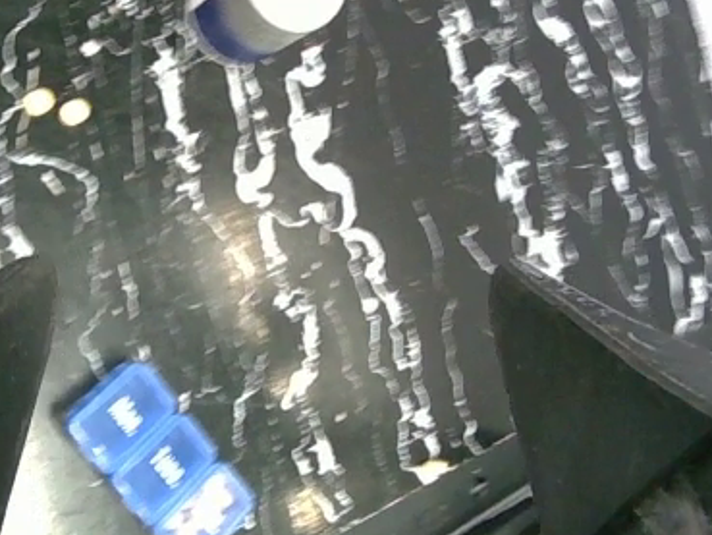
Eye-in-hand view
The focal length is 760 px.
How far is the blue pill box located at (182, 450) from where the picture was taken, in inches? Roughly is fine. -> 12 in
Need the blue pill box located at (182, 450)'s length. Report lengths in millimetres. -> 41 mm
